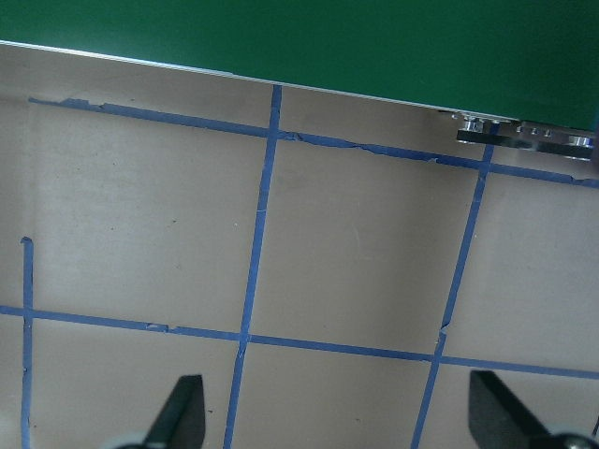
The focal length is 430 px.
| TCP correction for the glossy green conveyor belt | right: 17.3 centimeters, up: 18.6 centimeters |
